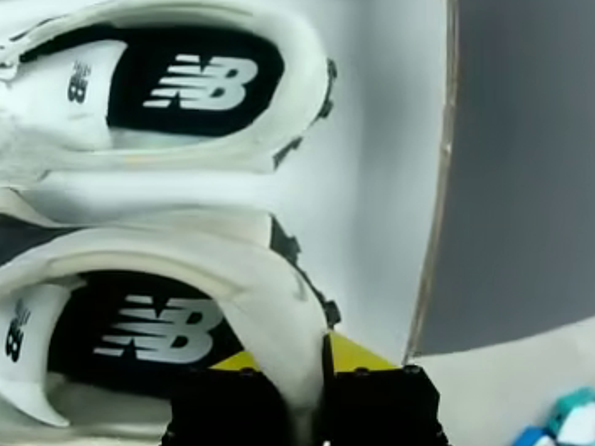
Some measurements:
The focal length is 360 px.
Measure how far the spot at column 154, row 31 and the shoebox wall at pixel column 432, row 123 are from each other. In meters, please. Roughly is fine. I'd say 0.15 m.
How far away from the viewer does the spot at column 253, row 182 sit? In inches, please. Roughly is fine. It's 9 in away.
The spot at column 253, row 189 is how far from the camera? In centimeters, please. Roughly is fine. I'd estimate 22 cm.
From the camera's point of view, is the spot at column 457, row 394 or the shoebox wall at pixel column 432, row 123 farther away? The spot at column 457, row 394 is further away.
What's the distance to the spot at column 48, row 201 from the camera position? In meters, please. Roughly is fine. About 0.20 m from the camera.
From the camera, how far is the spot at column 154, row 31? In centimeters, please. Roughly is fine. Around 16 cm.
